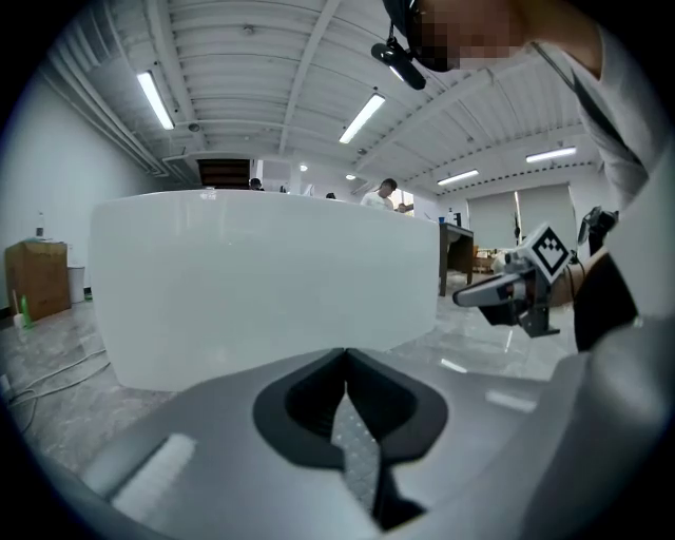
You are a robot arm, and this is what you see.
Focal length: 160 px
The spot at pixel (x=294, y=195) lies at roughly 0.401 m from the camera.
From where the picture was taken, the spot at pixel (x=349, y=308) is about 0.501 m away.
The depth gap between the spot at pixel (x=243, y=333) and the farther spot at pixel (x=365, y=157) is 2.776 m.
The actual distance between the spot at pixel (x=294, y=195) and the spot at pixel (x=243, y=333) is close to 0.397 m.
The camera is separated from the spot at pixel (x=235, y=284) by 0.352 m.
